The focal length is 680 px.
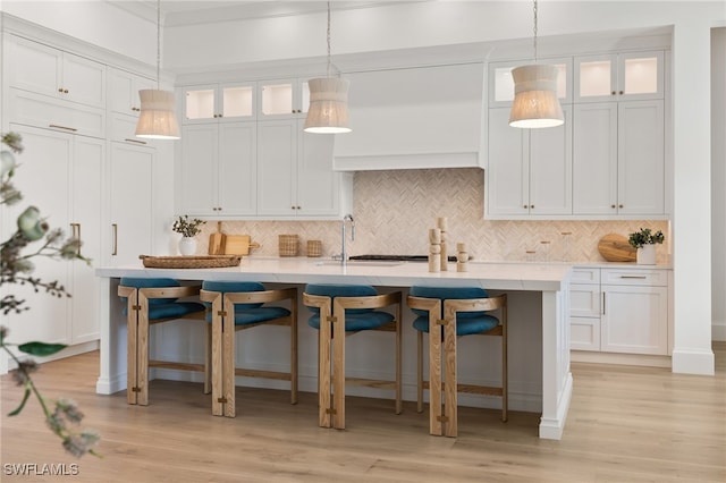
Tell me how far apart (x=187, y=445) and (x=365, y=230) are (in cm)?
378

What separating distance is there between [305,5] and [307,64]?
1.82 ft

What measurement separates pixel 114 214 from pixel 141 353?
244 centimetres

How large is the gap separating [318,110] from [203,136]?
10.5 ft

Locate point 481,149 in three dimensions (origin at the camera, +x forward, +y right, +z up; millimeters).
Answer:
(6027, 1050, 819)

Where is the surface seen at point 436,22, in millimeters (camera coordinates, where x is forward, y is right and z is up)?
(5973, 642, 1927)

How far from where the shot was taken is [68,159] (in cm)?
579

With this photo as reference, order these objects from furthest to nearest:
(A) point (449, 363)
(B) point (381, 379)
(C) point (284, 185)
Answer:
(C) point (284, 185) → (B) point (381, 379) → (A) point (449, 363)

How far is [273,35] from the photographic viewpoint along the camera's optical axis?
6484 mm

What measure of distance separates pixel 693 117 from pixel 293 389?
12.2 ft

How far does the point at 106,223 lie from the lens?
6.25 metres

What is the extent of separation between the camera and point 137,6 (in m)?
6.39

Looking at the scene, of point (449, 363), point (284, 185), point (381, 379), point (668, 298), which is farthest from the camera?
point (284, 185)

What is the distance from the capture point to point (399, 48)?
6070 millimetres

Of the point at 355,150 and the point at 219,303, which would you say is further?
the point at 355,150

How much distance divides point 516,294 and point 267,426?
5.46 feet

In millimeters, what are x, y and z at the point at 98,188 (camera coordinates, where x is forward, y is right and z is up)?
(6137, -2389, 476)

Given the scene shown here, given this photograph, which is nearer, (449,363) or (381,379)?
(449,363)

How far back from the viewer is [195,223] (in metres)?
6.87

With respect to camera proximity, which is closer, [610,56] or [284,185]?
[610,56]

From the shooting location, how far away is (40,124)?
216 inches

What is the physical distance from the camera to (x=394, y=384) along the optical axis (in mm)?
4070

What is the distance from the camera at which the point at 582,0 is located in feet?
18.3
